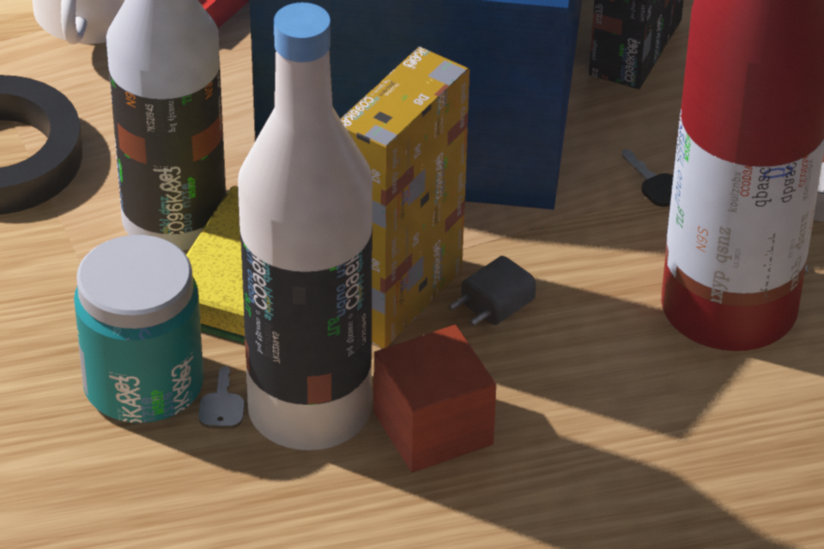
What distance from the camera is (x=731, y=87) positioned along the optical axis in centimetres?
155.3

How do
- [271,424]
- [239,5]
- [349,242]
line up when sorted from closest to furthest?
[349,242], [271,424], [239,5]

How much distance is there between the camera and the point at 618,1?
1.833 meters

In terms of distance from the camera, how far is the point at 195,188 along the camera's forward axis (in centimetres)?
172.2

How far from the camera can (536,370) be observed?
1682 mm

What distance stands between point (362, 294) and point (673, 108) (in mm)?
385

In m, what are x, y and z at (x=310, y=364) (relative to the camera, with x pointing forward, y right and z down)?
(1.579, -0.059, 0.052)

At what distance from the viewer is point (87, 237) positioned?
1.763 m

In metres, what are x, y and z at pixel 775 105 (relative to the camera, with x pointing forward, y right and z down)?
(1.555, 0.209, -0.097)

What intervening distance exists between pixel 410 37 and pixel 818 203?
295 millimetres

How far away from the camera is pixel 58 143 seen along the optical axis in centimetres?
179.3

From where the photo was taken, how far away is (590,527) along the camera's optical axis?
5.214 ft

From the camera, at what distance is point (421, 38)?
170.1cm

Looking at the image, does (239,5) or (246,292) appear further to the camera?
(239,5)

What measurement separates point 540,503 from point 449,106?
0.244 meters

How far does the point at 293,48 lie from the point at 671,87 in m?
0.500

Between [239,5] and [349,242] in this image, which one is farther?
[239,5]
